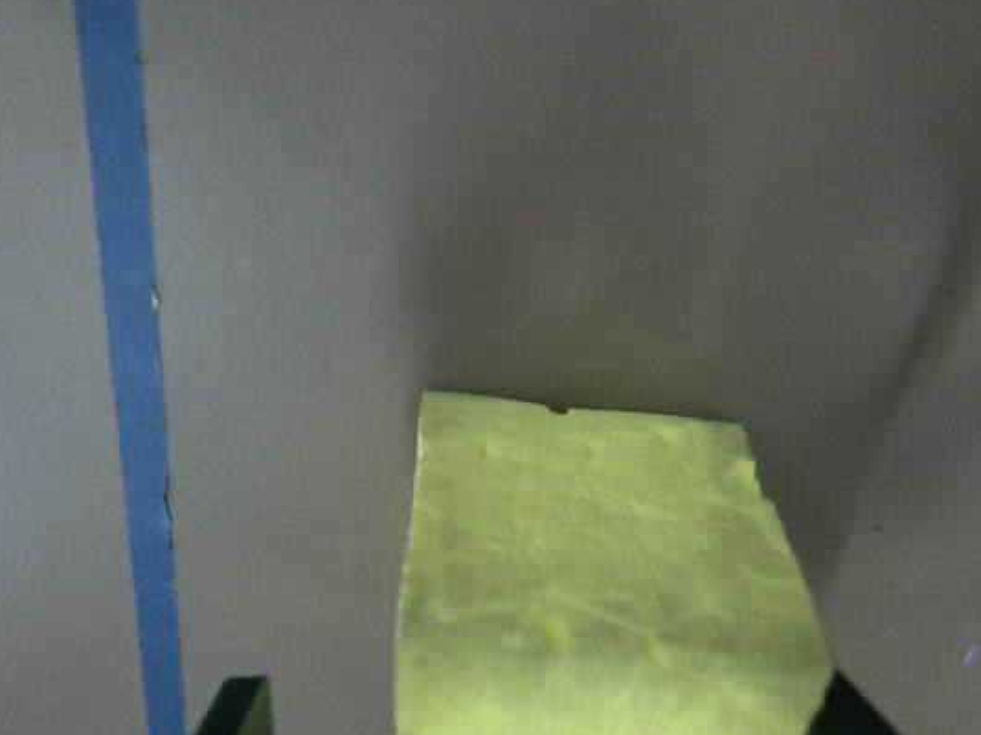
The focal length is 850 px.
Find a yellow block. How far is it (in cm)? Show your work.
Location: (614, 647)
Edge pixels: (402, 602), (817, 615)
Size in the image = √((817 − 402)² + (615 − 602)²) = 415 px
Physical size ≈ 6.0 cm
Depth = focal length × physical size ÷ size in the image = 850 × 6.0 ÷ 415 = 12.3 cm
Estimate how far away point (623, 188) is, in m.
0.142
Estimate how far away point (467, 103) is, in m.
0.137
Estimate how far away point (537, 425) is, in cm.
15.7
